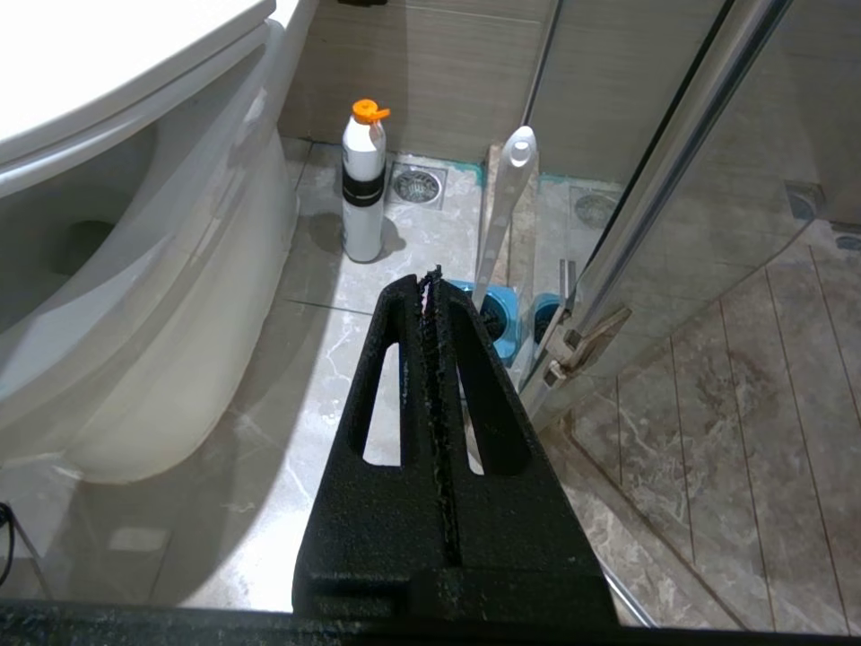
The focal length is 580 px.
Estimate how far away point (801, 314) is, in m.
0.879
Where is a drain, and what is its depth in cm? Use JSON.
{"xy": [416, 185], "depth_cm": 104.1}
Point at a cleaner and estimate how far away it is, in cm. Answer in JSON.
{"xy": [364, 135], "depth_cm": 73.7}
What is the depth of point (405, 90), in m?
0.974
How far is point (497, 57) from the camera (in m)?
0.901
